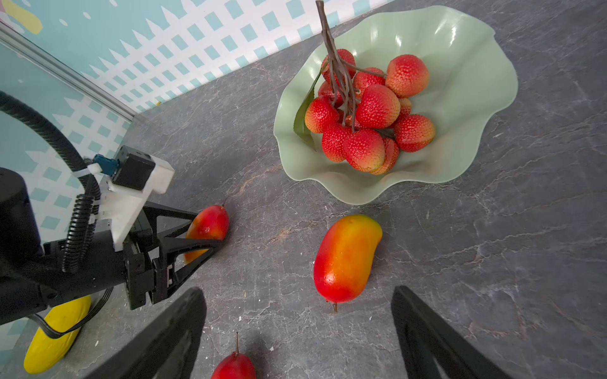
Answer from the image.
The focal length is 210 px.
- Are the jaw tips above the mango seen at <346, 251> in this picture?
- no
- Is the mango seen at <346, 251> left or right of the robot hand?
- right
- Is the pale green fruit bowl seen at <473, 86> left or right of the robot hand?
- right
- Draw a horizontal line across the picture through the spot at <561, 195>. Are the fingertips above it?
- no
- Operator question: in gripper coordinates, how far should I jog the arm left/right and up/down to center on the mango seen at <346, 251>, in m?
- 0.044m right, then 0.048m down
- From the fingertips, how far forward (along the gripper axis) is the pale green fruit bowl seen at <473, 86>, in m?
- 0.144m
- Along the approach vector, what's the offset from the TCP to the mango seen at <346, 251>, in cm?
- 7.8cm
